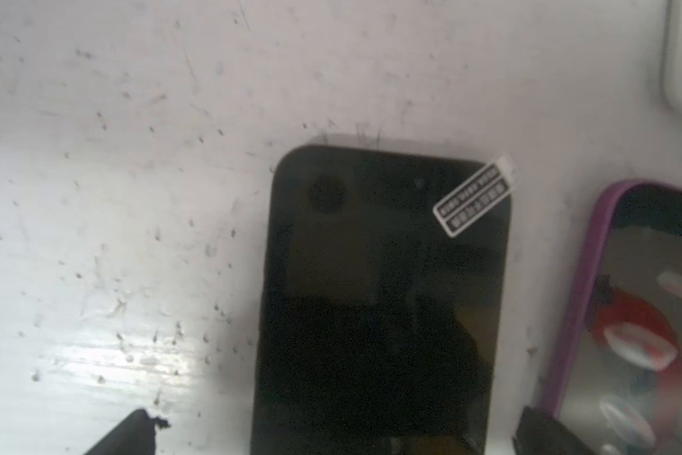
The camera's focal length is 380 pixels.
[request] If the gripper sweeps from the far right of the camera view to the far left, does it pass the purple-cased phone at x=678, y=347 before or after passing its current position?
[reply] before
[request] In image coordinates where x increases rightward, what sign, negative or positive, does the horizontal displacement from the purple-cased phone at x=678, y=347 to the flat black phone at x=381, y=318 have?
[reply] negative
